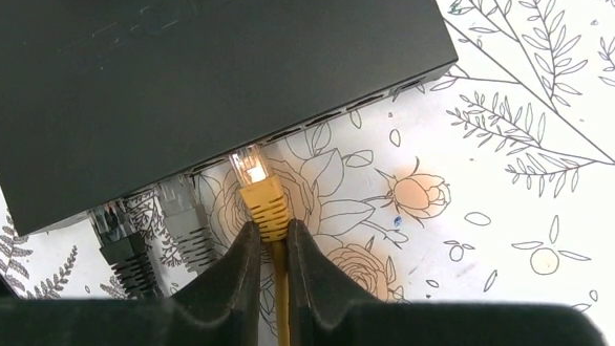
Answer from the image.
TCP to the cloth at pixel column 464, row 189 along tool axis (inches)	0.3
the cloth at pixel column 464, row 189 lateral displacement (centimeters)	6.5 to the right
